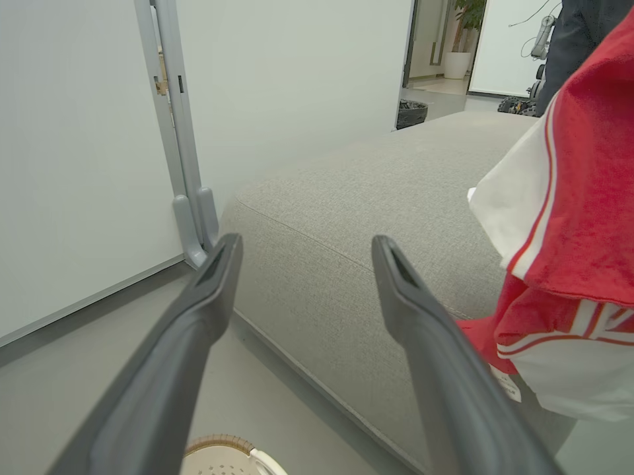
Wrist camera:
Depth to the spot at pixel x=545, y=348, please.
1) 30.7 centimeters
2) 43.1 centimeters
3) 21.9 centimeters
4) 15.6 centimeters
3
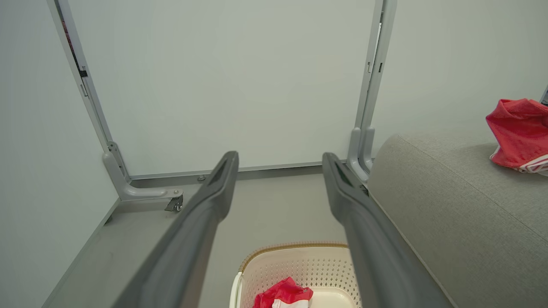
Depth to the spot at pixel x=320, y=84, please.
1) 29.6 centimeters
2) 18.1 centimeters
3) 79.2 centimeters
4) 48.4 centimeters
3
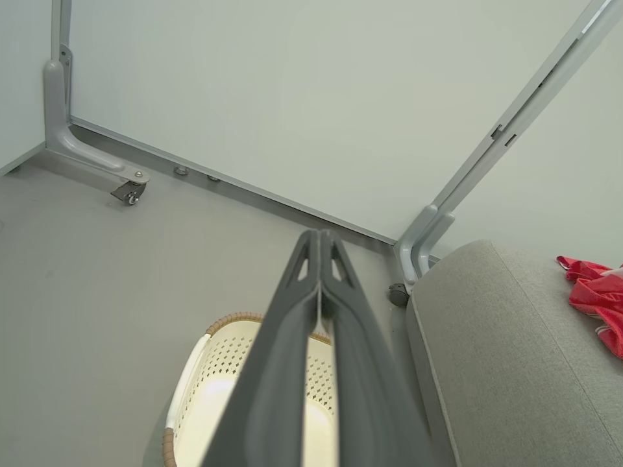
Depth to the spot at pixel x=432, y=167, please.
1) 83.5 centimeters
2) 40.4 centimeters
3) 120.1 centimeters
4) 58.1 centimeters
1
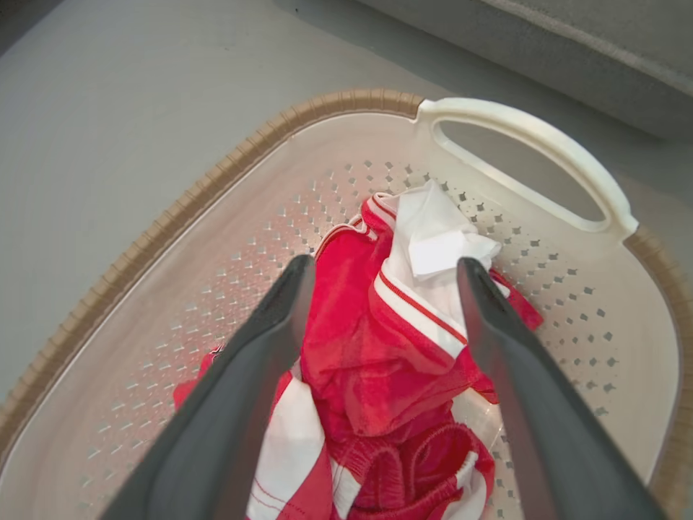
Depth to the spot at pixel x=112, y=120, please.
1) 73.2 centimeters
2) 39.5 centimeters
2
